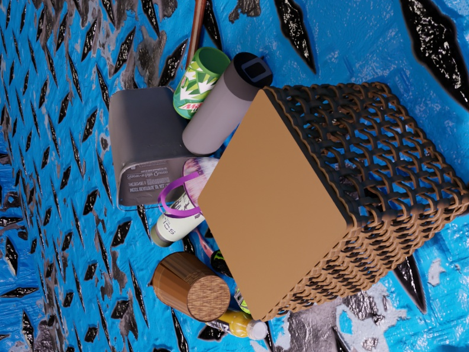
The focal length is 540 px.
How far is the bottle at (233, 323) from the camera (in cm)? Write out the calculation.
Edge pixels: (206, 322), (267, 333)
Physical size ≈ 13.2 cm
Apparent size = √((267 − 206)² + (333 − 322)²) = 62 px
Depth = focal length × physical size / apparent size = 540 × 13.2 / 62 = 115.0 cm
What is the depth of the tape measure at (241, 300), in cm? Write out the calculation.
Edge pixels: (235, 286), (250, 314)
Physical size ≈ 6.5 cm
Apparent size = √((250 − 235)² + (314 − 286)²) = 32 px
Depth = focal length × physical size / apparent size = 540 × 6.5 / 32 = 109.7 cm
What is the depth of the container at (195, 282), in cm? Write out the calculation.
Edge pixels: (159, 262), (221, 315)
Physical size ≈ 17.9 cm
Apparent size = √((221 − 159)² + (315 − 262)²) = 82 px
Depth = focal length × physical size / apparent size = 540 × 17.9 / 82 = 117.9 cm
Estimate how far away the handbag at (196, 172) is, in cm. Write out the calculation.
Edge pixels: (195, 157), (175, 218)
Physical size ≈ 12.9 cm
Apparent size = √((195 − 175)² + (218 − 157)²) = 64 px
Depth = focal length × physical size / apparent size = 540 × 12.9 / 64 = 108.8 cm
